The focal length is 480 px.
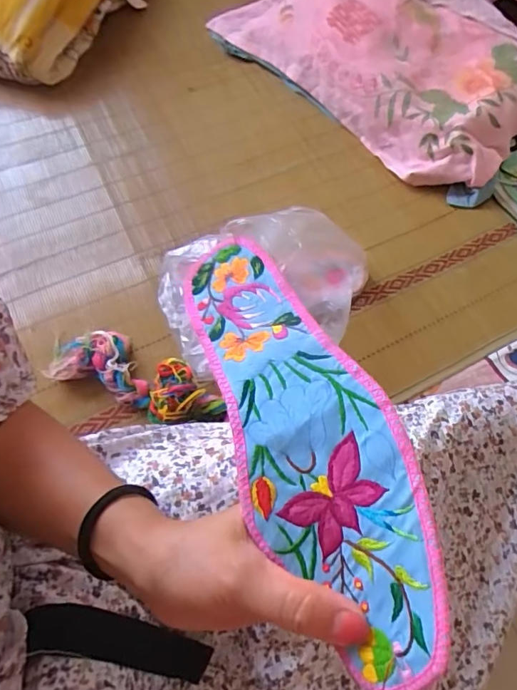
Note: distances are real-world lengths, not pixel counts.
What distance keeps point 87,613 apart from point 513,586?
0.43 m

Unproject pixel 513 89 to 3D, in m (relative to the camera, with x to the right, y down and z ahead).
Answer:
(0.391, -0.389, 0.688)

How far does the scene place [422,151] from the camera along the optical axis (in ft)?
2.32

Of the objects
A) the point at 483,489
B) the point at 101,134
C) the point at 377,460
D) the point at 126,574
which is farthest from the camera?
the point at 101,134

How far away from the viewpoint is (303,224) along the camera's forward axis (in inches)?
23.93

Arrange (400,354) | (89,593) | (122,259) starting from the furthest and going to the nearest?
(122,259)
(400,354)
(89,593)

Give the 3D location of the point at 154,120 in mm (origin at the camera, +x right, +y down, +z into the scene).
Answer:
(-163, -371, 852)

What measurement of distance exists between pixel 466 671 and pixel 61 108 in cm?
103.3

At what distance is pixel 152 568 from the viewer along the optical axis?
0.23 meters

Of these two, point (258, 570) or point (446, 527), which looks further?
point (446, 527)

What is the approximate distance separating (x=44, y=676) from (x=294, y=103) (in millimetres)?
826

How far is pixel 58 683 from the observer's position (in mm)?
325

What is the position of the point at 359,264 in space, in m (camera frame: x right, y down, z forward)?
(0.138, -0.106, 0.623)

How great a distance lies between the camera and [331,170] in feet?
2.48

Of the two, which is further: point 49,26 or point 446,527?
point 49,26

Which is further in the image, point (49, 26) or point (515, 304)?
point (49, 26)

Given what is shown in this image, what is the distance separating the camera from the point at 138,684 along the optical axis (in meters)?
0.38

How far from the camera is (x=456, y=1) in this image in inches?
30.92

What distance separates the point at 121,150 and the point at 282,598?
802mm

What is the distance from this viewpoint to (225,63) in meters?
0.88

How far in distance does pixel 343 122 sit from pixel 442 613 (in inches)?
30.73

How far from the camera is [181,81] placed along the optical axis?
0.88 metres

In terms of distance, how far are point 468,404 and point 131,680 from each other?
397mm
